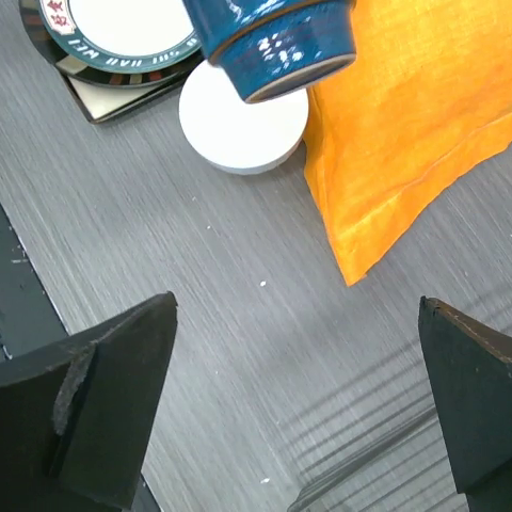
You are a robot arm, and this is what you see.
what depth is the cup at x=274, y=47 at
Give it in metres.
0.144 m
